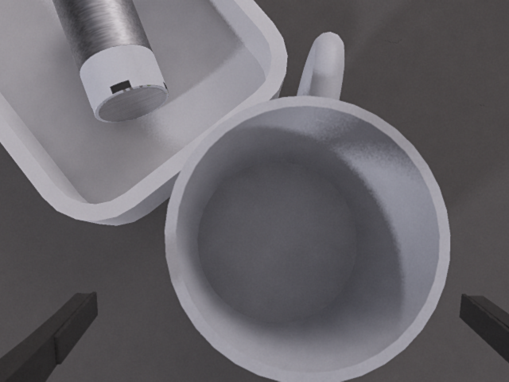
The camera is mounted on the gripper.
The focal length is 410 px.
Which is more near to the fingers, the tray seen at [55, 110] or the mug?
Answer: The mug
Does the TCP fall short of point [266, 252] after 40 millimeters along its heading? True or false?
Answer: True
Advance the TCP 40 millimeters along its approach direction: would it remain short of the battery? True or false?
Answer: True
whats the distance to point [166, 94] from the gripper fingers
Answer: 107 millimeters
